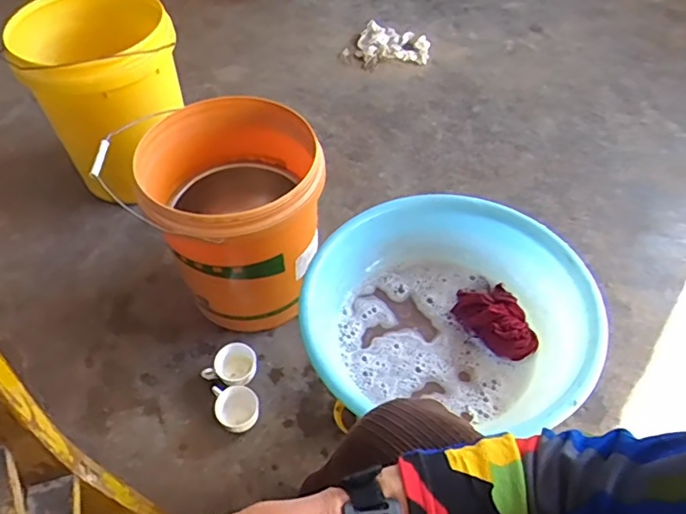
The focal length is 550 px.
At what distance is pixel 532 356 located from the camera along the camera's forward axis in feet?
2.31

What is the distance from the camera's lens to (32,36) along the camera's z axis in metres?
1.16

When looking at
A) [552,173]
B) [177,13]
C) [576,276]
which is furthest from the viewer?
[177,13]

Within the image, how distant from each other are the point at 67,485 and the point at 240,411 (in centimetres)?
48.3

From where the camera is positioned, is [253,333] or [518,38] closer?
[253,333]

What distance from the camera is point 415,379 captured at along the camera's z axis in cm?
69.4

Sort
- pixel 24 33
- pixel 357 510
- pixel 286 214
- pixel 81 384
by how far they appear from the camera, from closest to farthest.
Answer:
1. pixel 357 510
2. pixel 286 214
3. pixel 81 384
4. pixel 24 33

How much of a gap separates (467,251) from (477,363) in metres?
0.17

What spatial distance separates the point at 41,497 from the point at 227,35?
4.933 ft

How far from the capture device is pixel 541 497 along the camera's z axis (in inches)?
13.33

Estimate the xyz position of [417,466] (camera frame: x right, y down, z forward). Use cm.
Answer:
(4.9, 13.9, 36.3)

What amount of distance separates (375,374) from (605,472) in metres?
0.39

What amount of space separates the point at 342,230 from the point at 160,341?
1.628 ft

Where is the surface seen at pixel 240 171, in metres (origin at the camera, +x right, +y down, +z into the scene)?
(-0.193, -0.160, 1.024)

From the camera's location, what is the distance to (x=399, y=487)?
34.7 cm

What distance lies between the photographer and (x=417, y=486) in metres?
0.35

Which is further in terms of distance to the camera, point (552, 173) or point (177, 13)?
point (177, 13)

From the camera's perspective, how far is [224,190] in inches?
40.96

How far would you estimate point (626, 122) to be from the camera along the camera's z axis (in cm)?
143.8

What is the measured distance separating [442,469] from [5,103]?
1.64 meters

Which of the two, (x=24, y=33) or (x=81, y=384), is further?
(x=24, y=33)

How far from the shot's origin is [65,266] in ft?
3.79

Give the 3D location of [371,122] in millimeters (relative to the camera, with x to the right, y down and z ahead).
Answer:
(76, -364, 1476)
